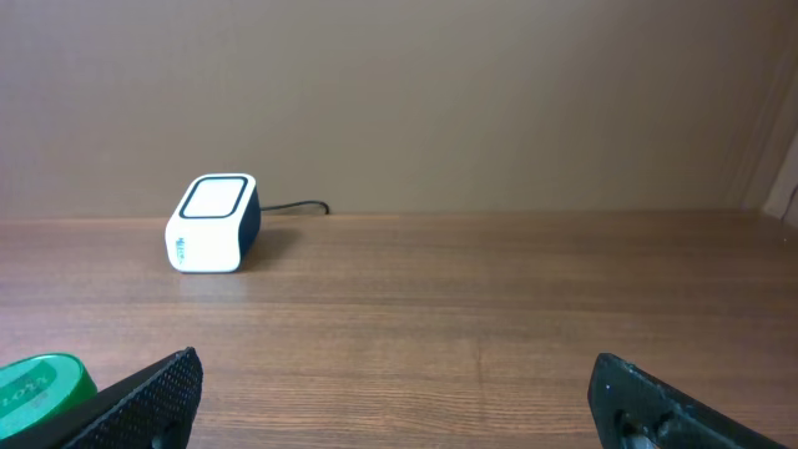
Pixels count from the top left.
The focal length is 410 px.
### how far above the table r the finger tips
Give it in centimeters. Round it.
19 centimetres

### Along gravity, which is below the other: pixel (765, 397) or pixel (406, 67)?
pixel (765, 397)

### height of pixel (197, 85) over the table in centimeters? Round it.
20 centimetres

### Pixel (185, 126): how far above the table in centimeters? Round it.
14 centimetres

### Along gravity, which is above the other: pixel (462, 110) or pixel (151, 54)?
pixel (151, 54)

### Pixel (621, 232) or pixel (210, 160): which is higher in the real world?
pixel (210, 160)

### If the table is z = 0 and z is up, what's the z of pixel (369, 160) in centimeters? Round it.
9 centimetres

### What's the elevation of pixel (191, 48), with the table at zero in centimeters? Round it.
25 centimetres

